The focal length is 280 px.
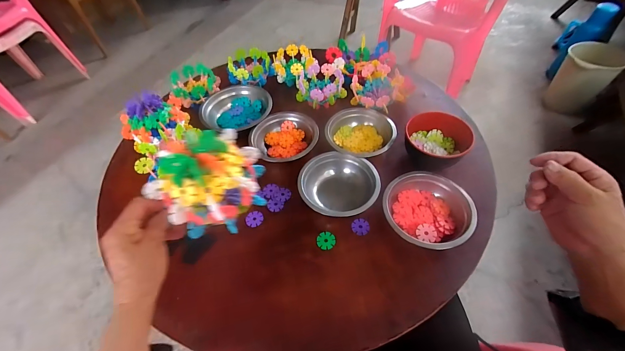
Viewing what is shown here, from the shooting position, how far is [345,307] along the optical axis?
416 millimetres

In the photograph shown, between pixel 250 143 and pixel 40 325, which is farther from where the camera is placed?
pixel 40 325

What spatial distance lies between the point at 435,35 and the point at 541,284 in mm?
1193

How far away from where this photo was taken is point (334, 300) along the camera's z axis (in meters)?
0.423

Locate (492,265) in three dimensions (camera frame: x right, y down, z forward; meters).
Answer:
(0.613, 0.307, 0.945)

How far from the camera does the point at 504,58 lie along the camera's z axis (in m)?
1.469

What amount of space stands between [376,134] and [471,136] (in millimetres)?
179

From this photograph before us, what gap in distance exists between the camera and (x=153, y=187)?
12.09 inches

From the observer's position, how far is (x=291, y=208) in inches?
20.62

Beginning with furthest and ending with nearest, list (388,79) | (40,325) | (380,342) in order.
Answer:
(40,325) → (388,79) → (380,342)

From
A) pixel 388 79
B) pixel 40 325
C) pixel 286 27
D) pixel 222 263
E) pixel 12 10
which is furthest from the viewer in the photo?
pixel 286 27

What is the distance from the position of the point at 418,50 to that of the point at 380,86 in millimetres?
1104

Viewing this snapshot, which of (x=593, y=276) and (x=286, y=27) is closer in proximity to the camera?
(x=593, y=276)

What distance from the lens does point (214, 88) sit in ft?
2.209

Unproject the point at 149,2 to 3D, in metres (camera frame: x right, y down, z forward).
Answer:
(-1.230, -1.314, 2.100)

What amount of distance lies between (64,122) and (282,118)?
1527mm

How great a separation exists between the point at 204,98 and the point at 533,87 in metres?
1.544

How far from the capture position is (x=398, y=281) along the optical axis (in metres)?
0.436

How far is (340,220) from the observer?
50.1 cm

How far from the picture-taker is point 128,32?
6.178 ft

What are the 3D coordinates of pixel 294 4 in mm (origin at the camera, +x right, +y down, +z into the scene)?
(-140, -1348, 2187)

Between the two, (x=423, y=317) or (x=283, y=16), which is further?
(x=283, y=16)

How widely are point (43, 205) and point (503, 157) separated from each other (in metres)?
2.147
